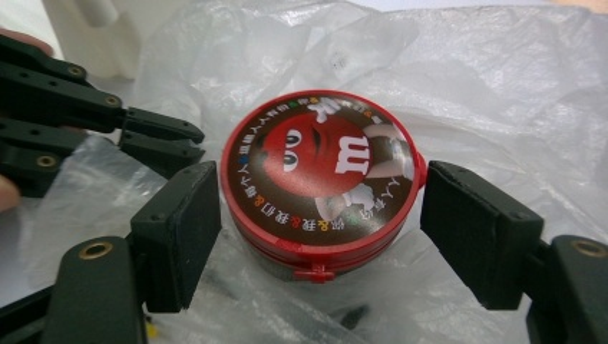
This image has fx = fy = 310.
Check whether point x=346, y=316 lies at a greater depth than the tin at x=320, y=165. Yes.
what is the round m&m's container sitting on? it's sitting on a crinkled, see-through plastic bag or sheet.
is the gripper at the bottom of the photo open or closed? the gripper is open, with its two jaws apart.
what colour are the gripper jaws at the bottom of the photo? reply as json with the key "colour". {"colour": "black"}
